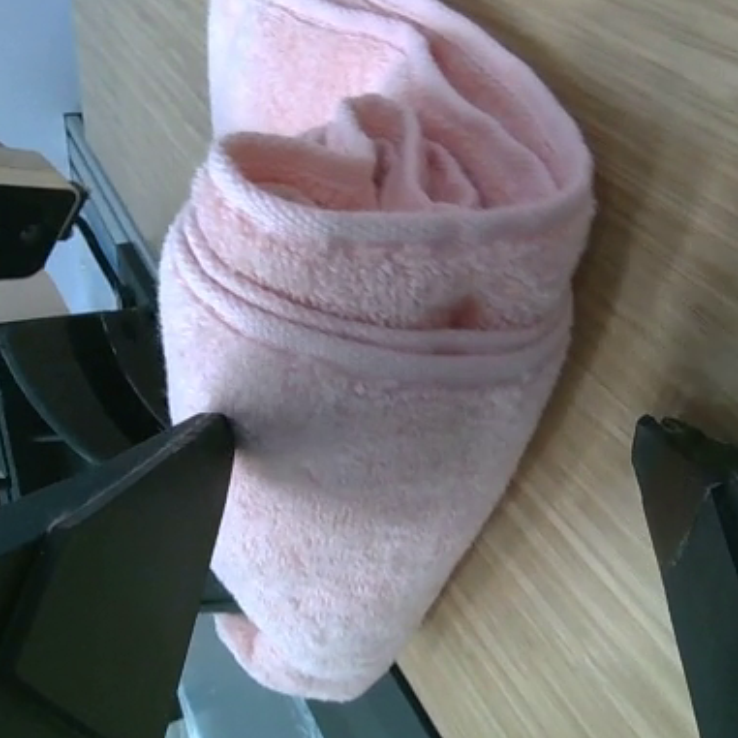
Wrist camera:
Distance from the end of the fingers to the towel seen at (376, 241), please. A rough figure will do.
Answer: Estimated at 44mm.
